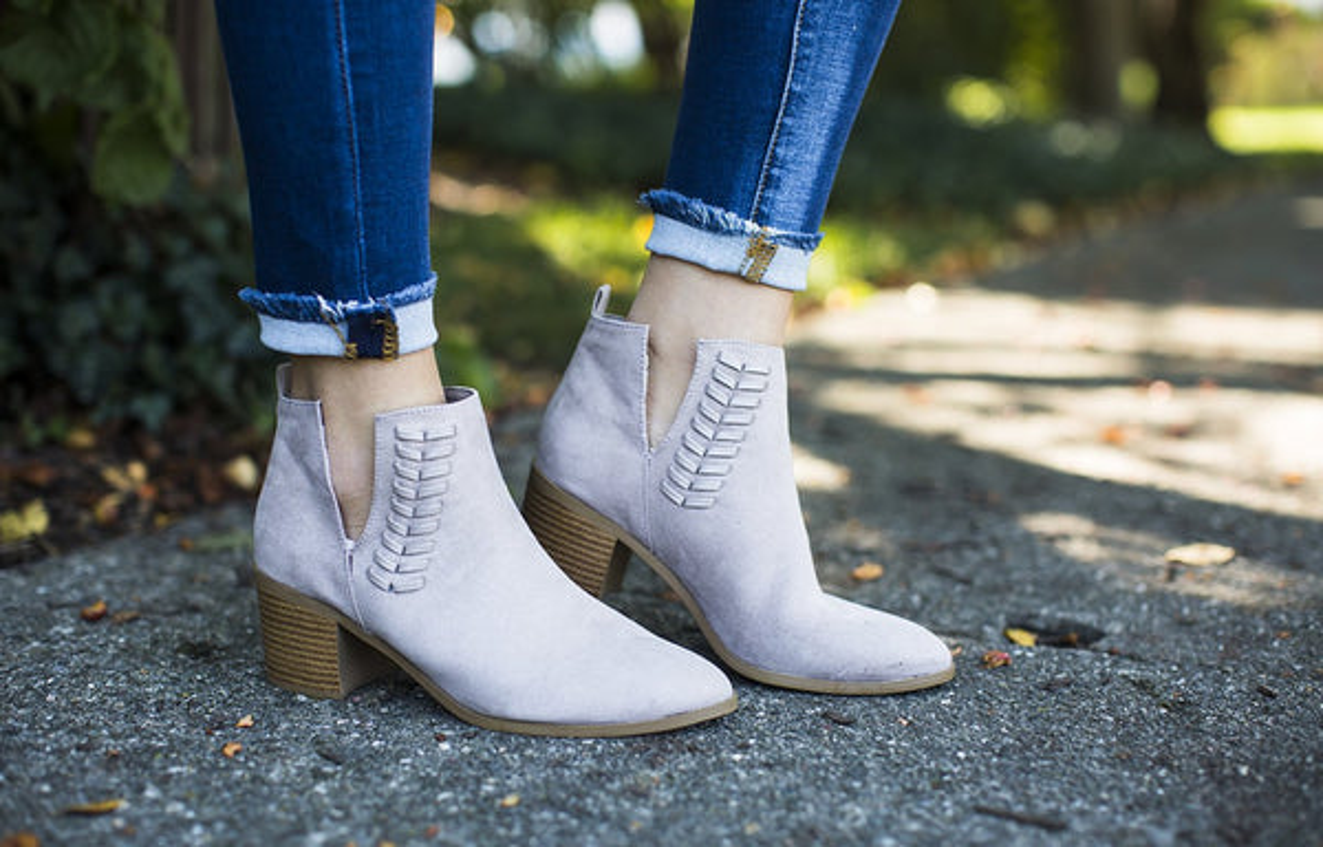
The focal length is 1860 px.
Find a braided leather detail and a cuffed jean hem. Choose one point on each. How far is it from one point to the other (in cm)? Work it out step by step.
Braided leather detail: at (413, 506), depth ≈ 101.7 cm
Cuffed jean hem: at (347, 323), depth ≈ 98.1 cm
Difference across the image ≈ 10.2 cm
Depth difference = 101.7 − 98.1 = 3.6 cm
Distance = √(difference across the image² + depth difference²) = √(10.2² + 3.6²) = 10.8 cm
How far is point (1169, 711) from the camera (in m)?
1.06
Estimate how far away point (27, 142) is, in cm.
152.1
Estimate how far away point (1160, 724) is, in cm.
104.2
